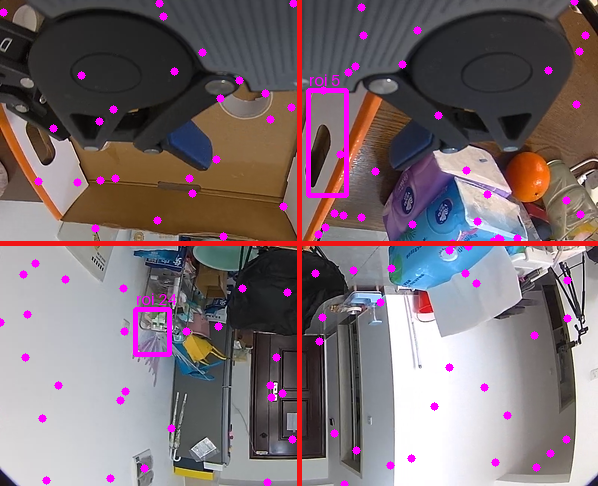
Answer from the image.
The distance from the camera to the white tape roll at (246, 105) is 0.221 m.
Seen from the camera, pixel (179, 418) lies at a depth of 2.068 m.
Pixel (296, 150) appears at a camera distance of 0.283 m.
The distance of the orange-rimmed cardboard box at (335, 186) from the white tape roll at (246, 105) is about 0.105 m.
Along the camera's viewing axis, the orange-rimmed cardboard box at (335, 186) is 0.227 m out.
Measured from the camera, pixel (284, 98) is 0.228 m away.
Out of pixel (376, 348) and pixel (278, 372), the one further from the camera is pixel (278, 372).
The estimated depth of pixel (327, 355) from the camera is 4.196 m.
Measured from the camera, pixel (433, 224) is 0.238 m away.
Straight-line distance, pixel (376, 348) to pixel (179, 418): 2.095 m.
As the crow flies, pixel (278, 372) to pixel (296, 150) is 4.399 m.
